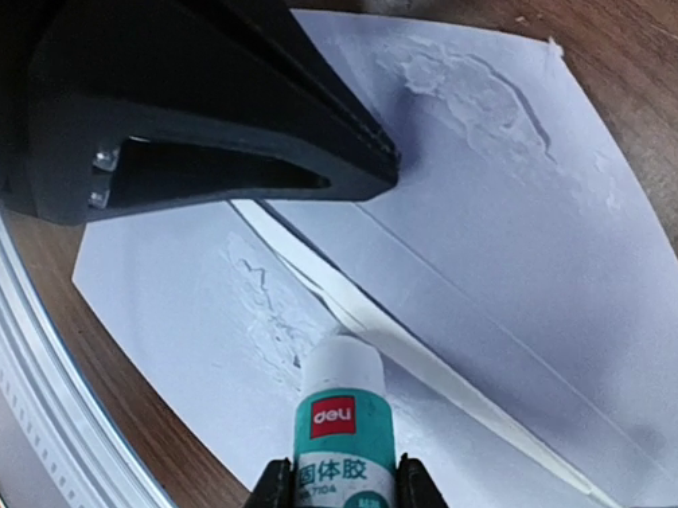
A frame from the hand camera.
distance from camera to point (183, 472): 0.175 m
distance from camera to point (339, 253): 0.122 m
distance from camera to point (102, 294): 0.178 m
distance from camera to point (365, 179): 0.096 m
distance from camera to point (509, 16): 0.092 m
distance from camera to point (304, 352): 0.133 m
